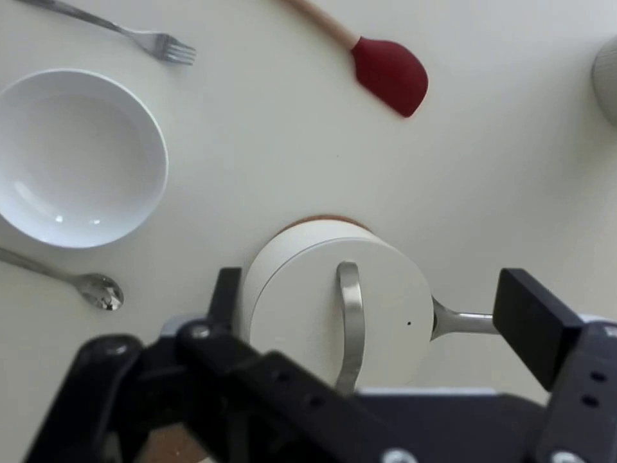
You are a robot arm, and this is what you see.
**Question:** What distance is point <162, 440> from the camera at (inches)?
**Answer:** About 23.4 inches.

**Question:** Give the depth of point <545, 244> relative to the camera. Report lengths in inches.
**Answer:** About 27.2 inches.

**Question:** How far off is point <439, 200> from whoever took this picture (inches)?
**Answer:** About 24.9 inches.

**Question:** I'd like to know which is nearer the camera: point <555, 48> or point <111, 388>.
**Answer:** Point <111, 388>.

